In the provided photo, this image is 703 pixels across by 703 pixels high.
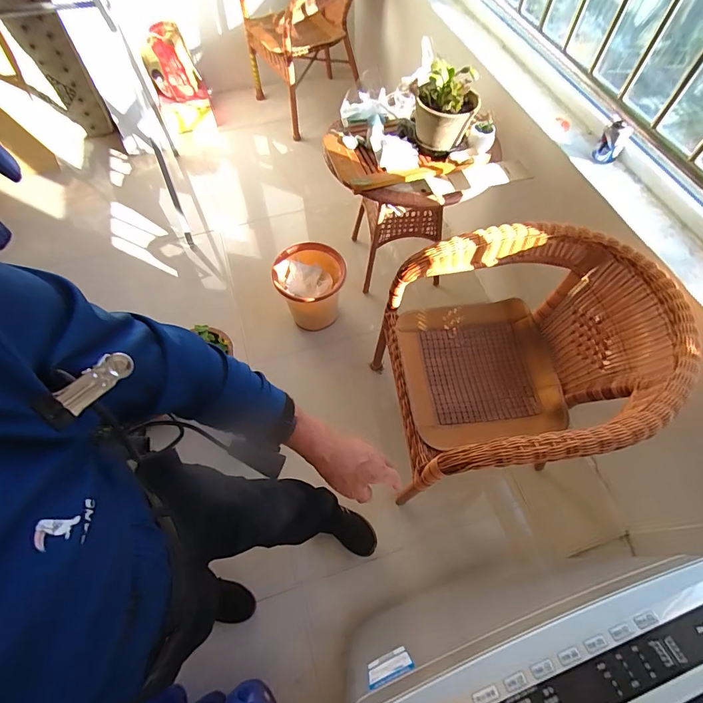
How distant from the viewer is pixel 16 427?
0.681 feet

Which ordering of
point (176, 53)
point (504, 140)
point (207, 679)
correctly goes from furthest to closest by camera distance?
1. point (176, 53)
2. point (504, 140)
3. point (207, 679)

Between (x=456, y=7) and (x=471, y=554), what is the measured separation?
2.095 m

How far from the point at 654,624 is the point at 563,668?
12.4 centimetres

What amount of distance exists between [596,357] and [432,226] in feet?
2.649

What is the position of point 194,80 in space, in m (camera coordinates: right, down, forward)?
(-0.917, -1.586, 2.274)

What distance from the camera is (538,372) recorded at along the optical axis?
3.707 feet

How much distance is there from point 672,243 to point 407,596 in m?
1.212

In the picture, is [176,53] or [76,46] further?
[176,53]

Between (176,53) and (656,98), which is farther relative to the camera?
(176,53)

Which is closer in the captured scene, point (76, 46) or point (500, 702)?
point (500, 702)

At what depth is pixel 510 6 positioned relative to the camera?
1.287 meters

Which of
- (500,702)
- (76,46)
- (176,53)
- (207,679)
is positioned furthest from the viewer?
(176,53)

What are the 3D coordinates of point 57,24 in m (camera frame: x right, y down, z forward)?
(-1.433, -1.596, 1.897)

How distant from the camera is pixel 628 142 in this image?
3.454 ft

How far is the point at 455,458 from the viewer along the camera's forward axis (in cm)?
79.8

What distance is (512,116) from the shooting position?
1360 millimetres

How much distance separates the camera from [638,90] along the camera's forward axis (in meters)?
1.136

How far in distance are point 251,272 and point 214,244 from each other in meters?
0.240

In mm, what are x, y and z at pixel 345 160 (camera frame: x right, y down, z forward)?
(-18, -610, 1244)

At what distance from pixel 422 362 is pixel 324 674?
0.932 m

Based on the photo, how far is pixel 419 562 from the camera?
123.6 cm

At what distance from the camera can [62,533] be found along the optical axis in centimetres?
22.6
